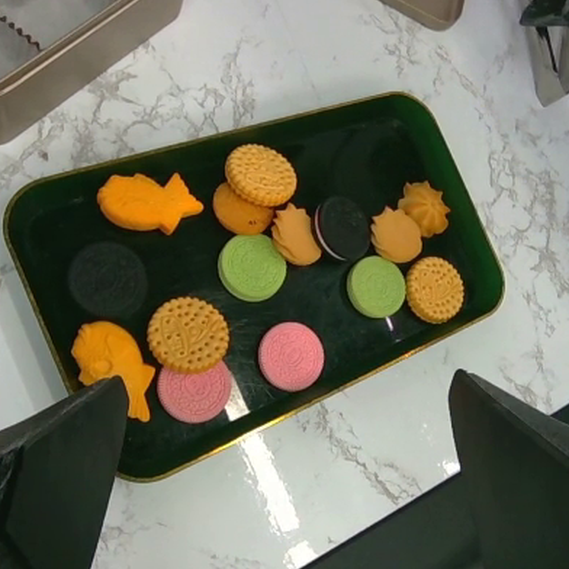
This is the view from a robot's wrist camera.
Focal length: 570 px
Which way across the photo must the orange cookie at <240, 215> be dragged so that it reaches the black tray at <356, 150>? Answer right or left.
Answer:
right
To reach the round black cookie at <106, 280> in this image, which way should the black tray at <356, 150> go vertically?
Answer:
down
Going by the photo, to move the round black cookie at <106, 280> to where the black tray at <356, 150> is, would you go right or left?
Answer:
right
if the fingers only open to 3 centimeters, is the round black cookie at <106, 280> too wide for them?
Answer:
yes
